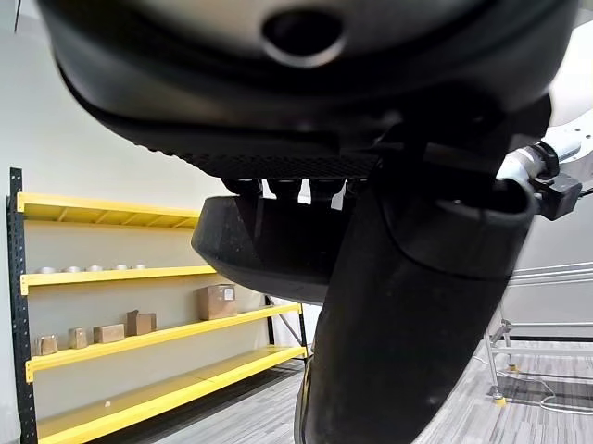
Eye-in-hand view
Operator: Give me the depth of point (447, 284).
a: 0.14 m
b: 0.06 m
Robot: b
Operator: distance from camera to point (510, 229)?
a: 0.06 m
b: 0.21 m
c: 0.11 m
Robot: a
Operator: What depth does the camera see point (68, 18) at?
a: 0.03 m
b: 0.04 m
Robot: b
